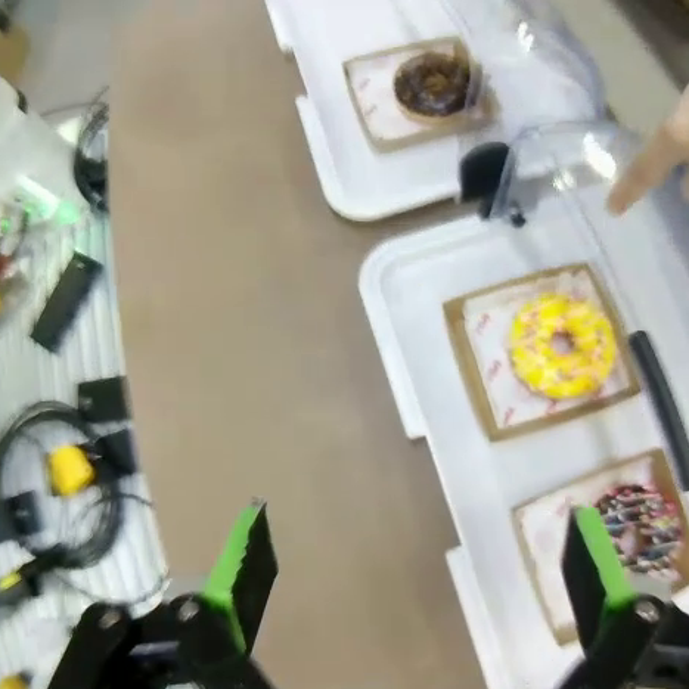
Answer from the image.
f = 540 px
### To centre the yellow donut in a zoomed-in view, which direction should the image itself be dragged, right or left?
left

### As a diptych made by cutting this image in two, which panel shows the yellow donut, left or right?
right

